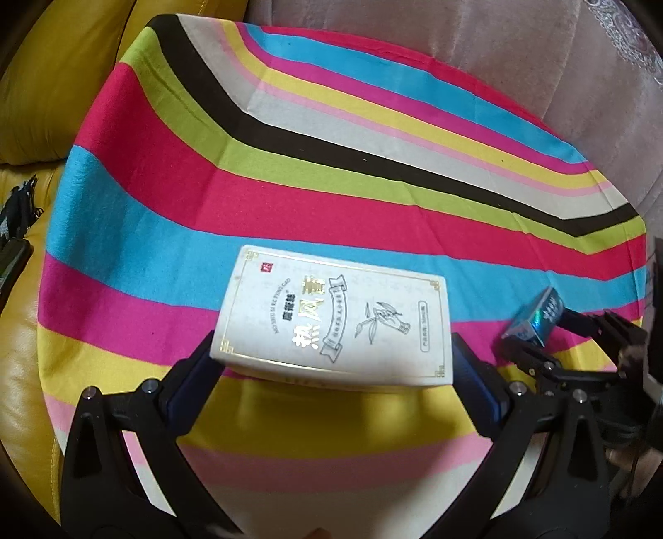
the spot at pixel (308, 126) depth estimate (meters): 0.278
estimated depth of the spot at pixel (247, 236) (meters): 0.186
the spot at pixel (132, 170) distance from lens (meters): 0.128
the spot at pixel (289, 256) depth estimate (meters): 0.108
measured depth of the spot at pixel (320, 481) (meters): 0.099
